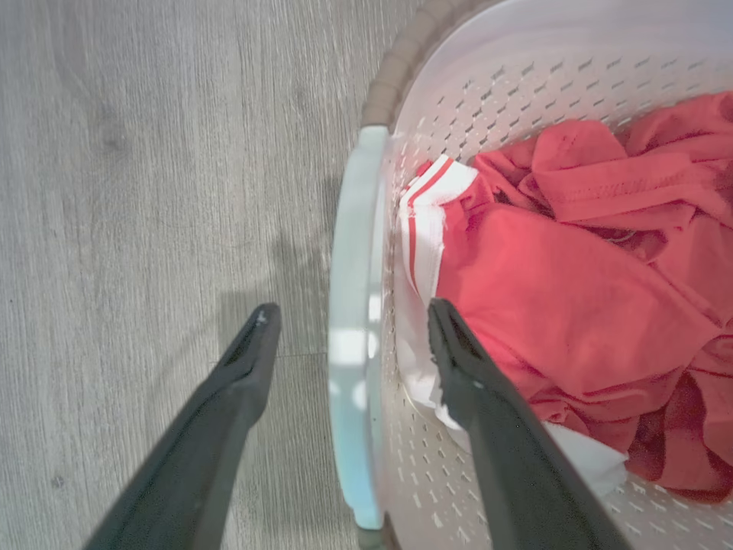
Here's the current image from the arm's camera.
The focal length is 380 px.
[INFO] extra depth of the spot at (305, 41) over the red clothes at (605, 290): 6.5 cm
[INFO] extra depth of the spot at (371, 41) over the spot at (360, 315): 16.1 cm
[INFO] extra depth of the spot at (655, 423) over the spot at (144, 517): 15.4 cm
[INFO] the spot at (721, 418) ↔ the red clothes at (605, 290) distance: 9.7 cm
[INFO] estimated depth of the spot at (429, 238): 18.4 cm
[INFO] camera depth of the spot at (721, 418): 19.3 cm
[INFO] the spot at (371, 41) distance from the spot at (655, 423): 29.6 cm
